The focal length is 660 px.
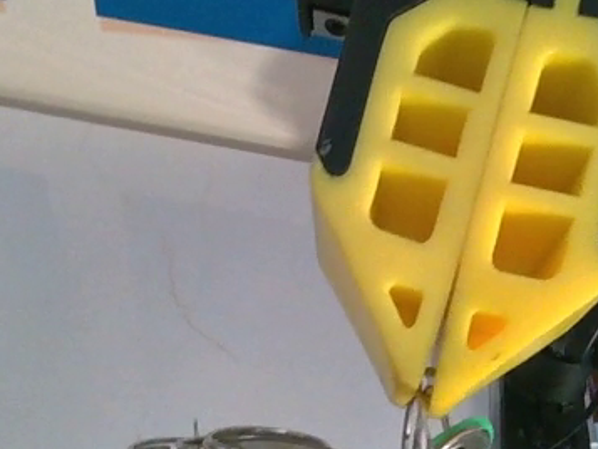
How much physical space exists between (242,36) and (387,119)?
2.313ft

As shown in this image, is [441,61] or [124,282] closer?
[441,61]

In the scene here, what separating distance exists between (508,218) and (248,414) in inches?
17.85

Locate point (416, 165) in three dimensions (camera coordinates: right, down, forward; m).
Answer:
(0.018, -0.009, 0.098)

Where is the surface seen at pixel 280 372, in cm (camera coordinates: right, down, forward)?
(-1.5, 12.4, 55.3)

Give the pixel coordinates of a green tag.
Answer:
[469,434]

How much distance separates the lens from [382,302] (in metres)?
0.097

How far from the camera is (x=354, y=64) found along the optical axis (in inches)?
3.97

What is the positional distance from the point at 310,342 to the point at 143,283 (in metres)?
0.170

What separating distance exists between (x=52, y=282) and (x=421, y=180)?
0.584 meters

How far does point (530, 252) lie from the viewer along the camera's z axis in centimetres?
10.0

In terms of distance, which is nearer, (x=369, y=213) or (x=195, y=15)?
(x=369, y=213)

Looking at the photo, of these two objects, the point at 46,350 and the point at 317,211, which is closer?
the point at 317,211

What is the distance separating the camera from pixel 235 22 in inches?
30.04

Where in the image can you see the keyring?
(414, 429)

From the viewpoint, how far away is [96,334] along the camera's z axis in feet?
1.900

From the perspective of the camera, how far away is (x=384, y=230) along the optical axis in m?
0.105

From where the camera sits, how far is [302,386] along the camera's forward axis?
0.543 metres

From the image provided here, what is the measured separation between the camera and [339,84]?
0.331 ft
